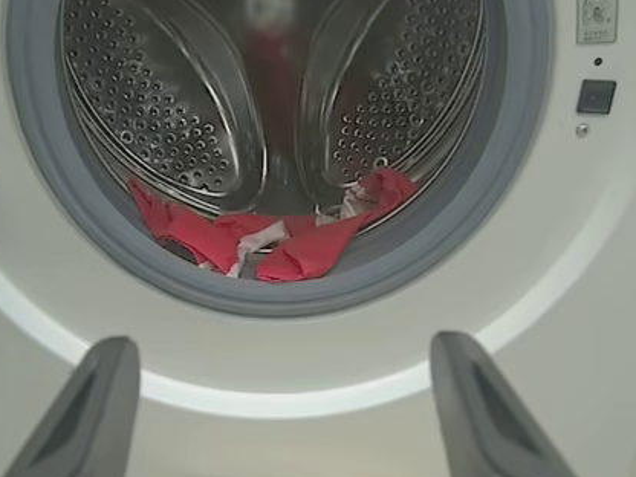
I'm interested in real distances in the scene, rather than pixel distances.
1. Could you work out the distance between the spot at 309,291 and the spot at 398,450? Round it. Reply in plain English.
The direct distance between the spot at 309,291 and the spot at 398,450 works out to 0.14 metres.
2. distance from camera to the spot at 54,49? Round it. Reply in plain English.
The spot at 54,49 is at a depth of 0.41 metres.
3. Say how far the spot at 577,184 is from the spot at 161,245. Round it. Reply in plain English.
Taking depth into account, the spot at 577,184 and the spot at 161,245 are 0.25 metres apart.
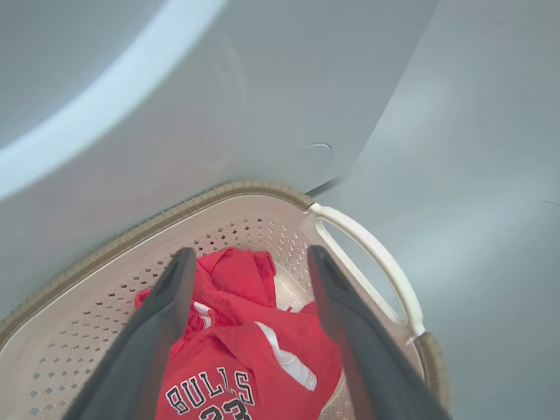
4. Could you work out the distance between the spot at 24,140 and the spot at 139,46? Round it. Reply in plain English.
The direct distance between the spot at 24,140 and the spot at 139,46 works out to 0.06 metres.
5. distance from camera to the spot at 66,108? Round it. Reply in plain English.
The spot at 66,108 is at a depth of 0.10 metres.
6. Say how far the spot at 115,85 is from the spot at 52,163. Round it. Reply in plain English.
Taking depth into account, the spot at 115,85 and the spot at 52,163 are 0.04 metres apart.
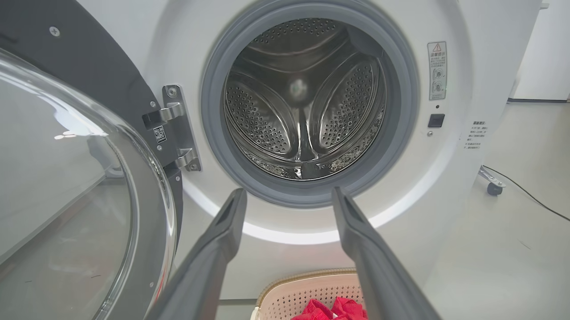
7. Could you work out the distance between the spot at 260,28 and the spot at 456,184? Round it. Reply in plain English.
The direct distance between the spot at 260,28 and the spot at 456,184 works out to 0.37 metres.
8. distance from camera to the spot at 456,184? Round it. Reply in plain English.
The spot at 456,184 is at a depth of 0.34 metres.
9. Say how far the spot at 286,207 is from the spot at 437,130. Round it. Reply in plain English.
Taking depth into account, the spot at 286,207 and the spot at 437,130 are 0.25 metres apart.
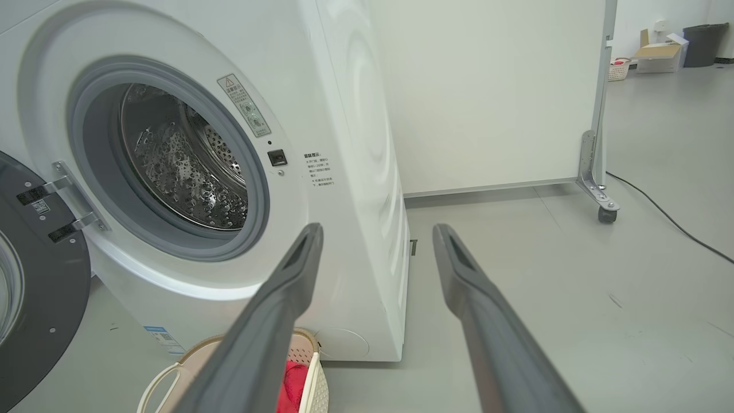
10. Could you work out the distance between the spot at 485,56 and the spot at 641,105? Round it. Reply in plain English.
The direct distance between the spot at 485,56 and the spot at 641,105 works out to 1.34 metres.
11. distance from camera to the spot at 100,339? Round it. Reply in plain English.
The spot at 100,339 is at a depth of 0.78 metres.
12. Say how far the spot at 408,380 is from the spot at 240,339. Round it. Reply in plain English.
Taking depth into account, the spot at 408,380 and the spot at 240,339 are 0.54 metres apart.
